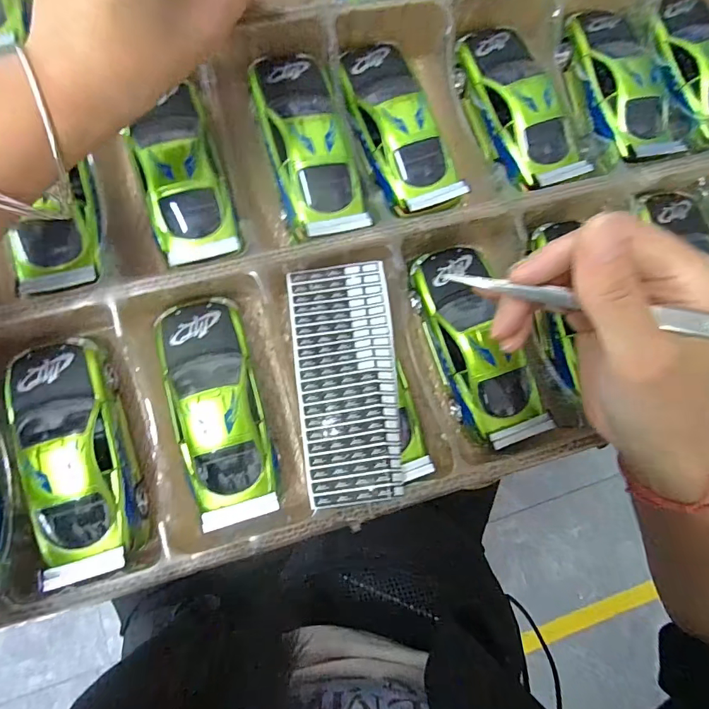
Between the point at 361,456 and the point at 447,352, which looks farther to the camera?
the point at 447,352

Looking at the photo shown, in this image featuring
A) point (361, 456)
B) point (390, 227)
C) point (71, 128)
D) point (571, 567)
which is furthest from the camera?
point (571, 567)

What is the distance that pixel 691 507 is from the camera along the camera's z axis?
8.41 inches

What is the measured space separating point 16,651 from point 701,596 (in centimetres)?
125.9

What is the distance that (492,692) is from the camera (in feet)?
1.061

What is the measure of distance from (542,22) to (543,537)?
3.422 ft

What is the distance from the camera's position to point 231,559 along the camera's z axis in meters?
0.220

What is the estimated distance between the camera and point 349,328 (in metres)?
0.255

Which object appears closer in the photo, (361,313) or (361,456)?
(361,456)

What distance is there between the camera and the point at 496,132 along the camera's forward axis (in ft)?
0.973

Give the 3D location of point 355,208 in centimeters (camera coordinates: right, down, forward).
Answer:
(0.0, -9.0, 26.5)

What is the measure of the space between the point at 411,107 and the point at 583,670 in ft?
3.923

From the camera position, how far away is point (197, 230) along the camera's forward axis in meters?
0.264

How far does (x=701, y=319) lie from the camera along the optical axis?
0.561 feet

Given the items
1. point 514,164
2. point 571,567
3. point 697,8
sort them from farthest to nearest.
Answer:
point 571,567 > point 697,8 > point 514,164

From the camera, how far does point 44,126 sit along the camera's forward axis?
0.169 meters

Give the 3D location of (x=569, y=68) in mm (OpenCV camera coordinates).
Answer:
(160, -214, 325)

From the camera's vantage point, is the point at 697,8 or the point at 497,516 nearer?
the point at 697,8

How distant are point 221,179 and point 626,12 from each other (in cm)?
32.6

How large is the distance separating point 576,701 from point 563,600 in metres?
0.195

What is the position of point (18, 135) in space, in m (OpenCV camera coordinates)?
(-0.135, -0.088, 0.168)

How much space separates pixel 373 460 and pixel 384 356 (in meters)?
0.060

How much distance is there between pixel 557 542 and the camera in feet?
3.360
